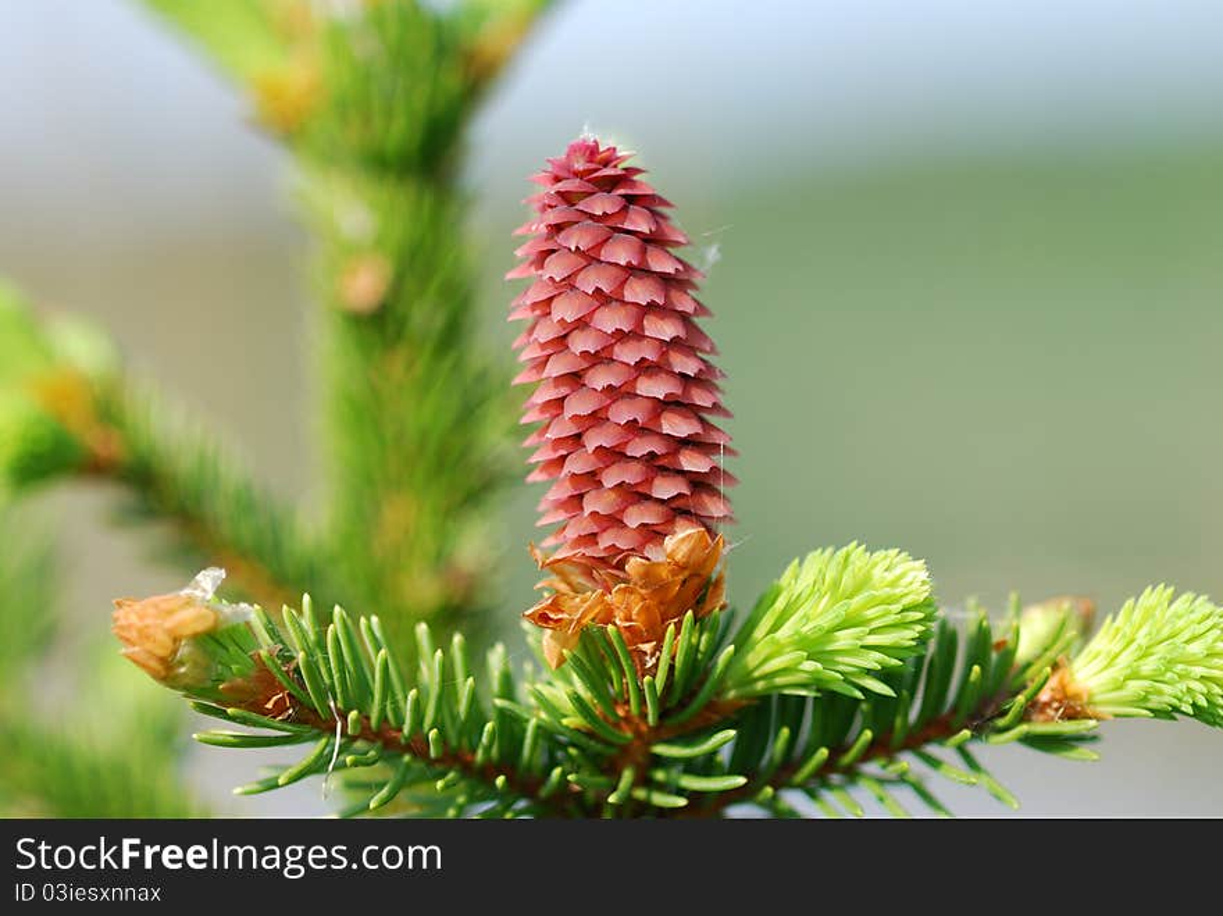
gripper aperture needed for the red pinecone at (x=616, y=363)? In metres, please.
Roughly 0.021 metres
How far does the red pinecone at (x=616, y=363) extend at its longest? In metres, please.
Roughly 0.043 metres
How long is the dried bud husk at (x=631, y=596) in reality? In metres, please.
Roughly 0.020 metres
